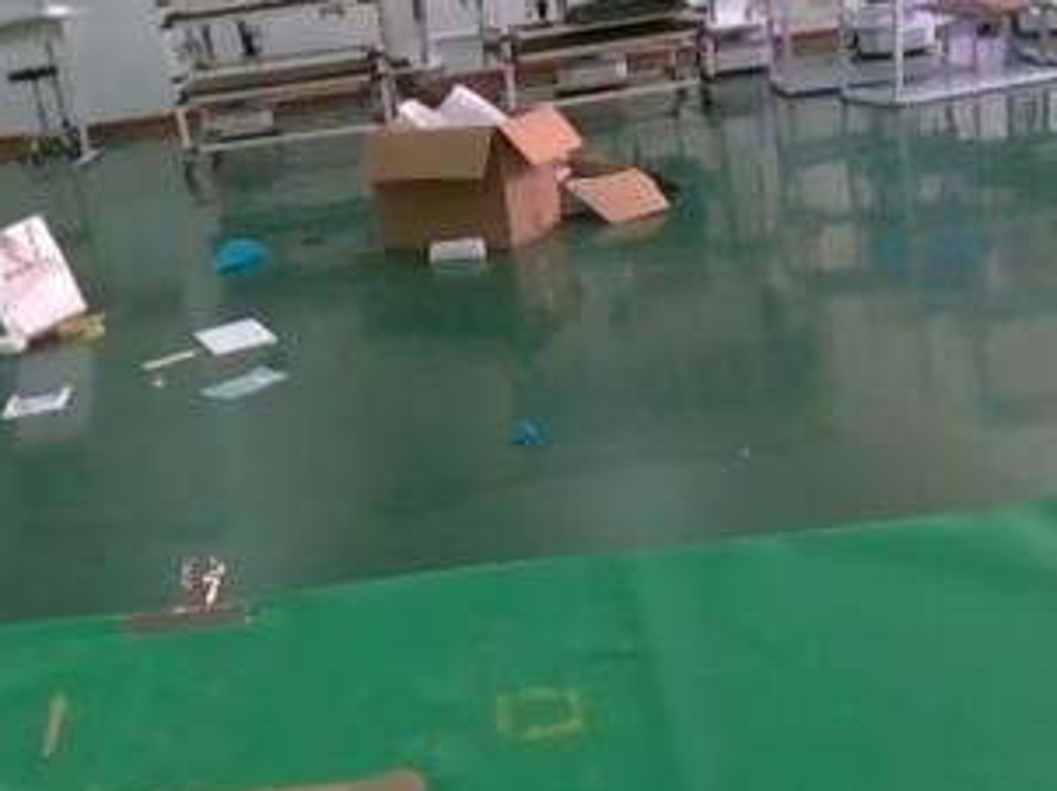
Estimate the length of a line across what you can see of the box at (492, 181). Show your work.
Actual size ~ 59.2 cm
Opposite edges: (374, 193), (559, 175)
Size in the image = sqrt((559 - 374)**2 + (193 - 175)**2) = 186 px
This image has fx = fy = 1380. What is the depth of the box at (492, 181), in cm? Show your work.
Depth = focal length * actual size / size in the image = 1380 * 59.2 / 186 = 439.2 cm
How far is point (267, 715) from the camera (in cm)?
65.2
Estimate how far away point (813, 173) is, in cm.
515.8
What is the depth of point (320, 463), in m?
3.123
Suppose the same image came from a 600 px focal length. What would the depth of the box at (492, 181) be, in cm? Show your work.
Depth = focal length * actual size / size in the image = 600 * 59.2 / 186 = 191.0 cm
